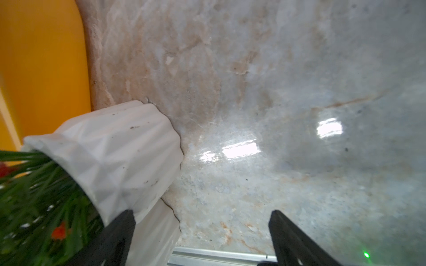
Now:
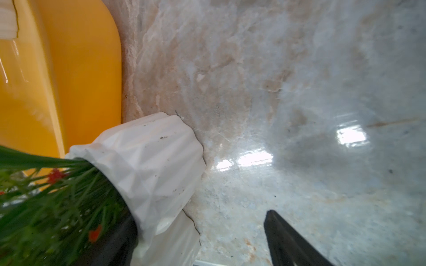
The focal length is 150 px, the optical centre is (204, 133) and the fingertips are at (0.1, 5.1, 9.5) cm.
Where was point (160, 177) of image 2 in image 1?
[128, 169]
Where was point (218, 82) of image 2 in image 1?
[187, 65]
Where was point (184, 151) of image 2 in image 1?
[158, 141]
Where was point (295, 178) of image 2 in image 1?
[264, 160]
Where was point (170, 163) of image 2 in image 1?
[141, 154]
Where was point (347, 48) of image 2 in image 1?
[307, 28]
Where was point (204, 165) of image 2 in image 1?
[182, 154]
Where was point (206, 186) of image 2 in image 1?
[182, 173]
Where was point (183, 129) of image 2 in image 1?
[158, 119]
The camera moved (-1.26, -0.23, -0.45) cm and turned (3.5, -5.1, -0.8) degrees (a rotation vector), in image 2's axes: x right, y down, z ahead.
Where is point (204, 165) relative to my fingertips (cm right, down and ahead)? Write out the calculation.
Same point in image 1: (182, 154)
Lens distortion: small
Without the rotation = (182, 154) rotated by (-3.5, 5.1, 0.8) degrees = (195, 163)
Shift in x = 195 - 204 = -9 px, too small to triangulate
Depth ≈ 15.8 cm
Right of the camera ≈ 0.1 cm
Down from the camera ≈ 3.1 cm
Offset = (right, down, depth) - fingertips = (0.1, 3.1, 15.8) - (0.1, 5.1, 9.5) = (0.0, -2.0, 6.3) cm
If I closed now, would that point be between the fingertips? no
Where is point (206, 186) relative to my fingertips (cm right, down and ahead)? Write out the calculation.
Same point in image 1: (182, 173)
Lens distortion: small
Without the rotation = (182, 173) rotated by (-3.5, 5.1, 0.8) degrees = (195, 182)
Shift in x = 195 - 206 = -11 px
Pixels from centre = 195 - 204 = -9 px
Depth = (focal length · move right - pixels from centre · move ahead) / shift = (150 · (-1.26) - (-9) · (-0.45)) / (-11) = (-189 - 4.05) / (-11) = -193.05 / (-11) = 17.6 cm
Right of the camera ≈ 0.2 cm
Down from the camera ≈ 5.8 cm
Offset = (right, down, depth) - fingertips = (0.2, 5.8, 17.6) - (0.1, 5.1, 9.5) = (0.1, 0.7, 8.1) cm
If I closed now, would that point be between the fingertips? no
